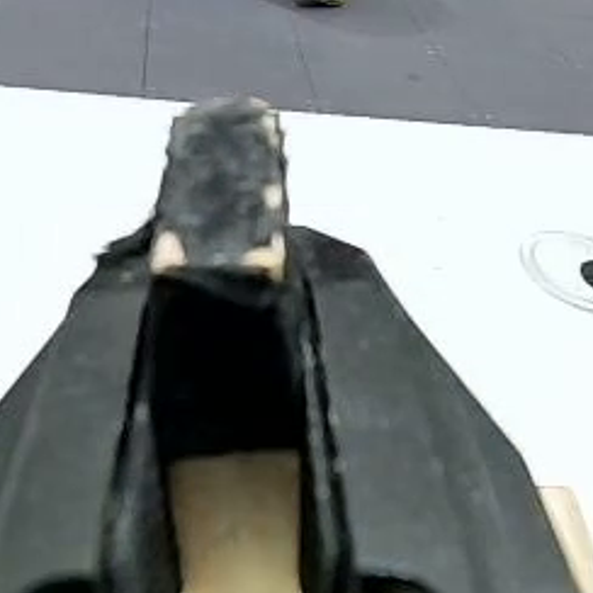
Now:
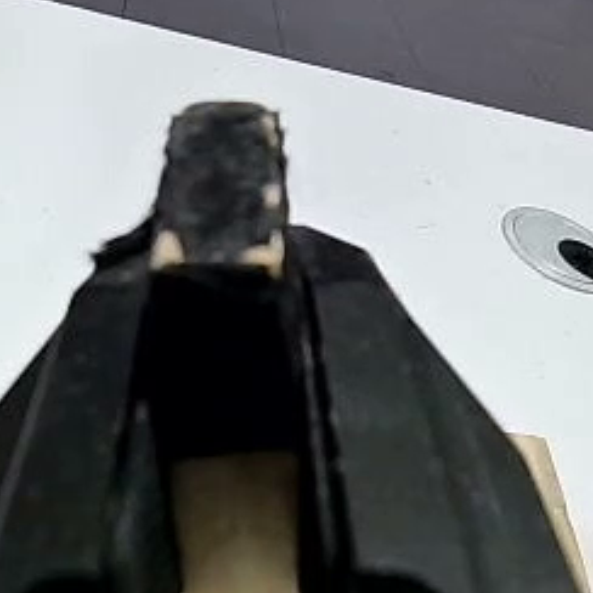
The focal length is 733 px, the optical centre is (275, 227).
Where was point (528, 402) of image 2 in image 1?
[557, 441]
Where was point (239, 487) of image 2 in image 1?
on the gripper
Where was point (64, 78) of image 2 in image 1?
[74, 171]
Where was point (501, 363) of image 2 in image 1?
[527, 403]
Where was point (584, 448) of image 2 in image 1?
out of view
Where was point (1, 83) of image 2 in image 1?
[15, 186]
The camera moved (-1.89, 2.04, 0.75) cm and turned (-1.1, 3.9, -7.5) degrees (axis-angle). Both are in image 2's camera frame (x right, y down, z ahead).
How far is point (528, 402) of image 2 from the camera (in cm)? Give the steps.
Same point in image 1: (557, 441)
Lens distortion: small
Without the rotation = (557, 441) rotated by (1.1, -3.9, 7.5) degrees = (472, 452)
Parallax in x = 472 - 528 = -56 px
Pixels from centre = 472 - 275 = 197 px
Depth = (focal length * move right - pixels from centre * move ahead) / parallax = (733 * (-1.89) - 197 * 0.75) / (-56) = (-1385.37 - 147.75) / (-56) = -1533.12 / (-56) = 27.4 cm
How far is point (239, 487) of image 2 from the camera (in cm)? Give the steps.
Same point in image 1: it moves with the camera, so can't triangulate
Depth ≈ 7.2 cm
